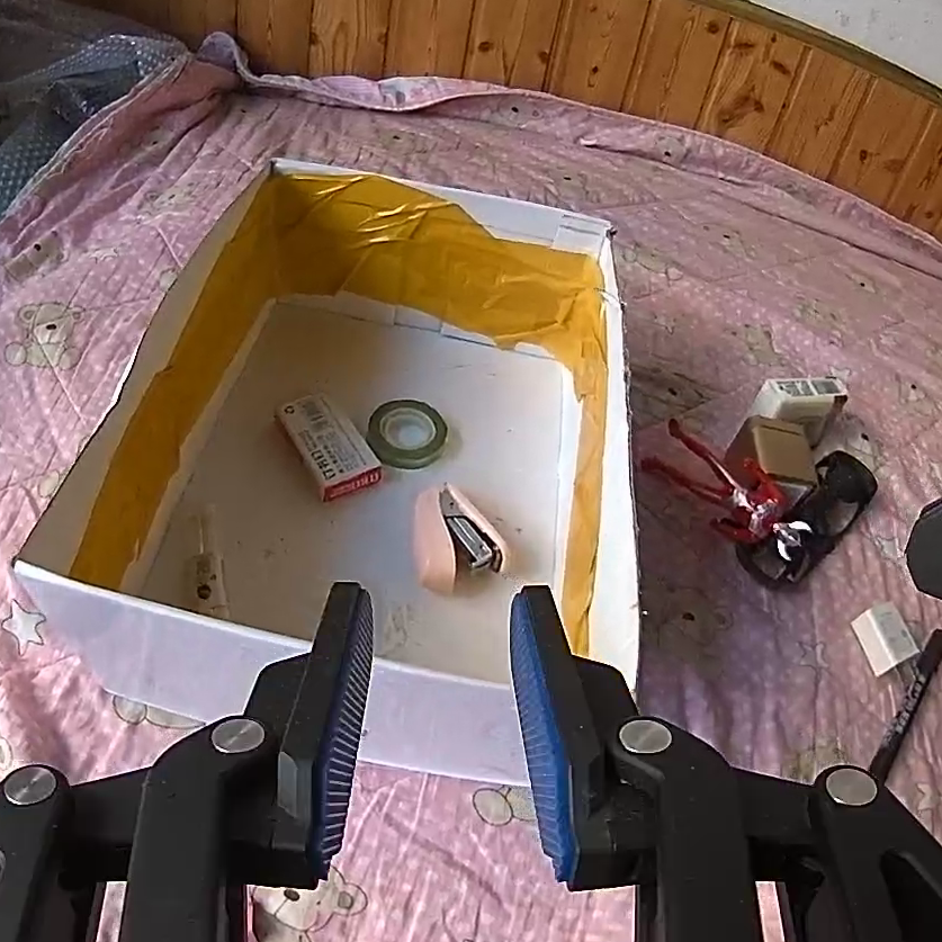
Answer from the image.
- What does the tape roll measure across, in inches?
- ~2.0 inches.
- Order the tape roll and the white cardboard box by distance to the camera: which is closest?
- The white cardboard box.
